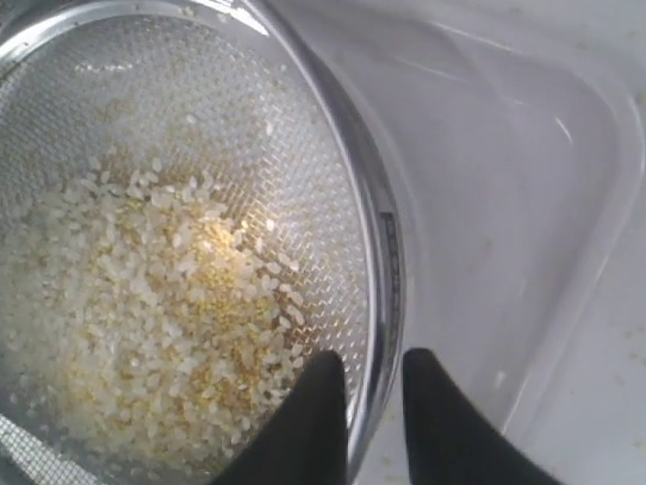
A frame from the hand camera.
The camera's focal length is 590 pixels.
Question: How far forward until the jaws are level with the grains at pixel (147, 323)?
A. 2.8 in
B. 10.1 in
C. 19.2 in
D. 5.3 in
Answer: A

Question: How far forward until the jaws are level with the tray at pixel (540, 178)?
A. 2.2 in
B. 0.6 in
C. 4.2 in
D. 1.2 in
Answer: A

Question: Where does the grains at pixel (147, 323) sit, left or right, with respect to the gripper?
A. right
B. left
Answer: B

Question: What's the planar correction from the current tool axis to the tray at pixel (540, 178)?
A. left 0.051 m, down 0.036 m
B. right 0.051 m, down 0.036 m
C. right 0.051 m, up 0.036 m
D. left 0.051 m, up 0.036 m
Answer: C

